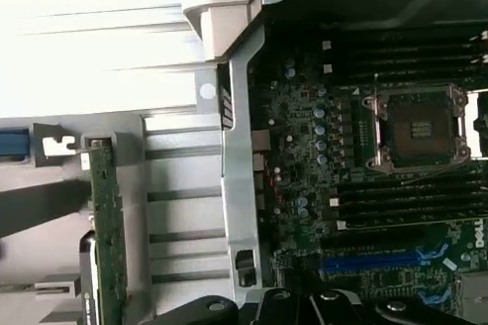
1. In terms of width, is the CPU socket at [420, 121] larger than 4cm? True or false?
true
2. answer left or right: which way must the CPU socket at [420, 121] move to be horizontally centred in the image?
left
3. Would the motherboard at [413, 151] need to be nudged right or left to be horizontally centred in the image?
left
